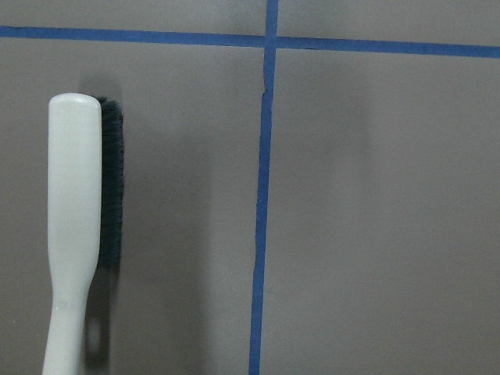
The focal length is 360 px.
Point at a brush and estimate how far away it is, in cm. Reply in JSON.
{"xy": [86, 138], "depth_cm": 28.1}
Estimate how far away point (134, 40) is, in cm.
31.6
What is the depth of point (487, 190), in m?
0.324
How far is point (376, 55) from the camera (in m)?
0.316
